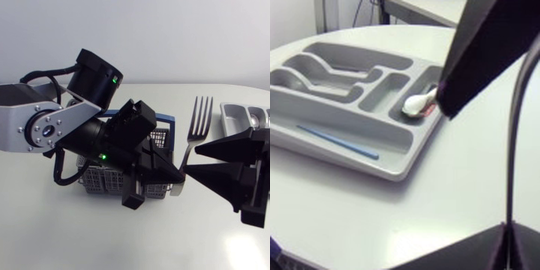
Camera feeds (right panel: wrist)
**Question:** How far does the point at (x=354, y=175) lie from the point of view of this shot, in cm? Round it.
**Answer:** 42 centimetres

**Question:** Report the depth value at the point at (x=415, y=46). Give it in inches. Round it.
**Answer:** 30 inches

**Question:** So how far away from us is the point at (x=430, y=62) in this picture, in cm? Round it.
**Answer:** 58 centimetres

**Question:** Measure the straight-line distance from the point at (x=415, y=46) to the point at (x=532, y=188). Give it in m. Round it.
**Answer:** 0.50 metres

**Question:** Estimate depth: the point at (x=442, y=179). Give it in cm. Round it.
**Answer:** 40 centimetres

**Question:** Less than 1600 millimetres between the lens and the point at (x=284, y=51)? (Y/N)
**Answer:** Y

